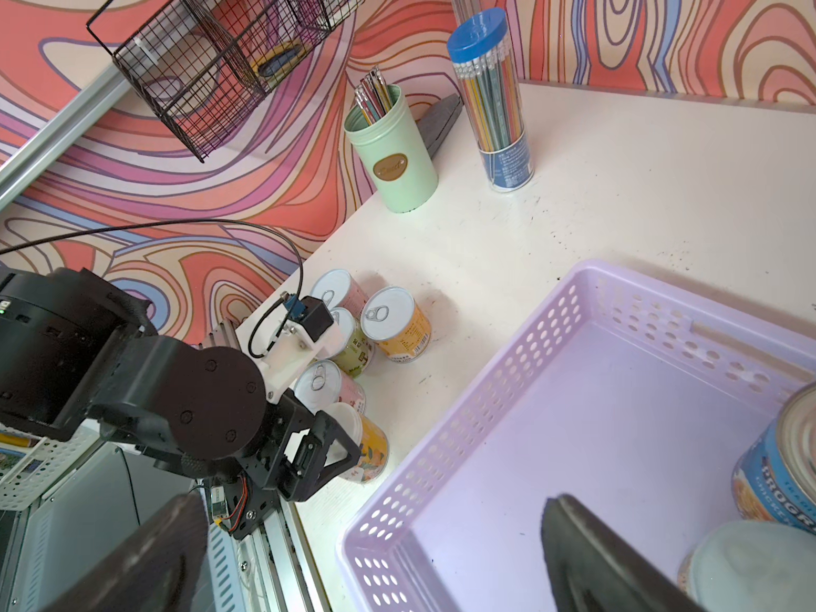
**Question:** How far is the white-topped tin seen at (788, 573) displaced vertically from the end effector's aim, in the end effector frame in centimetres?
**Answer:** down 10.4

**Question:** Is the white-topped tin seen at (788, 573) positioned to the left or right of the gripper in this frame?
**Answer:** right

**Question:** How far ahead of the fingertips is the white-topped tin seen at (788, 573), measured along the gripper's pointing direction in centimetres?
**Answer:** 4.7

